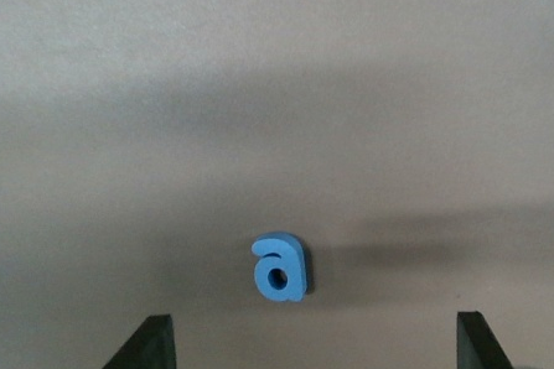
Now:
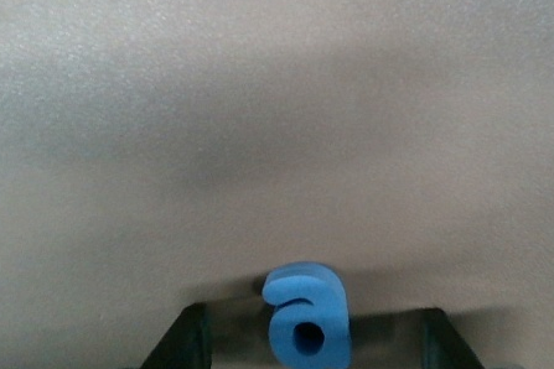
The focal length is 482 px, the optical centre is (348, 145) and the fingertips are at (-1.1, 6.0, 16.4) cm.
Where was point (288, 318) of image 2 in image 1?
[265, 265]
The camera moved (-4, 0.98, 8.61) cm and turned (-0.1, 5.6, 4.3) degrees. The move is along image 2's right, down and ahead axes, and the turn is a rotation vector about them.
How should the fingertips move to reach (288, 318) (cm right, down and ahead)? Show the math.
In image 1: (265, 265)
Lens distortion: small
Corrected for the turn = (265, 265) rotated by (0.1, -5.6, -4.3) degrees = (225, 274)
Disparity in x = 225 - 288 = -63 px
Pixels from centre = 225 - 348 = -123 px
Depth = (focal length · move right - pixels from centre · move ahead) / disparity = (482 · (-4) - (-123) · 8.61) / (-63) = (-1928 - (-1059.03)) / (-63) = -868.97 / (-63) = 13.8 cm
Right of the camera = (x - centre x) · depth / focal length = (288 - 348) · 13.8 / 482 = -1.7 cm
Down from the camera = (y - centre y) · depth / focal length = (318 - 145) · 13.8 / 482 = 5.0 cm
From the fingertips = (right, down, depth) - fingertips = (-1.7, 5.0, 13.8) - (-1.1, 6.0, 16.4) = (-0.6, -1.0, -2.6) cm
Between the fingers? maybe
